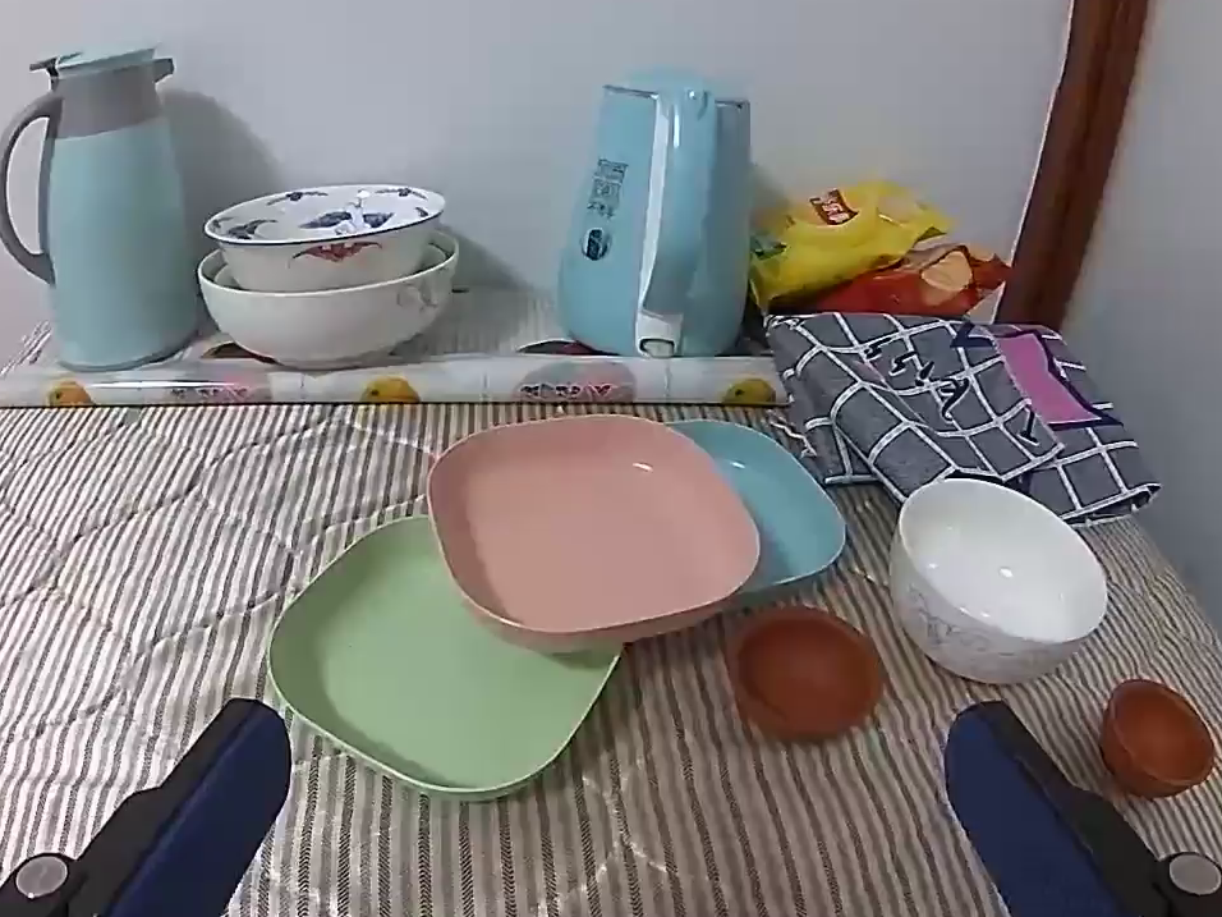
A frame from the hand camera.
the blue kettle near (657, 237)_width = 0.126 m
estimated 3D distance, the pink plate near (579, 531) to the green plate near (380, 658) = 0.113 m
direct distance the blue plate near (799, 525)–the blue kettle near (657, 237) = 0.210 m
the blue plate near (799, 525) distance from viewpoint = 0.433 m
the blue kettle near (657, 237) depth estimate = 0.499 m
